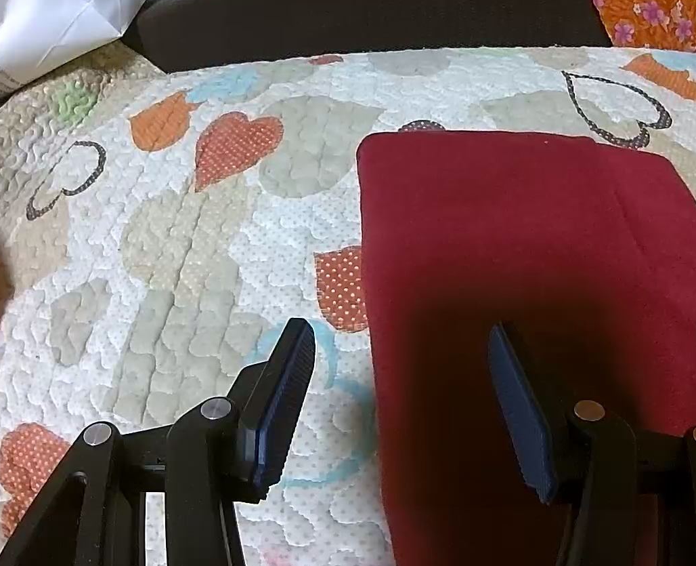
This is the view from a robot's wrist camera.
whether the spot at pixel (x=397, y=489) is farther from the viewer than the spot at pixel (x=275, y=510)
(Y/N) N
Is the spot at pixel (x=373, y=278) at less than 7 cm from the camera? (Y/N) N
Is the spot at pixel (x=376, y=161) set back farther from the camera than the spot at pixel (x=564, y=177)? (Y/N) Y
